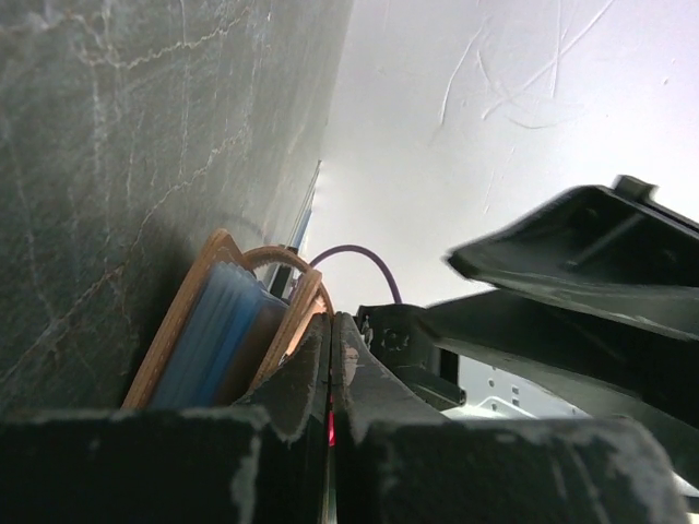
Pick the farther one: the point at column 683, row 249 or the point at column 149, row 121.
point at column 683, row 249

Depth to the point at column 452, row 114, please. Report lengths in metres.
0.577

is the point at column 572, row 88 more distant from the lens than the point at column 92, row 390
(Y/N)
Y

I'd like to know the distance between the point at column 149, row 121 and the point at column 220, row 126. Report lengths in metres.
0.044

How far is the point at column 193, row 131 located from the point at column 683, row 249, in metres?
0.161

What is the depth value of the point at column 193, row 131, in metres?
0.105

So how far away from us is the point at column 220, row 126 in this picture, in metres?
0.124

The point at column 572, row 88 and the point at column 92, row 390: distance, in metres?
0.602

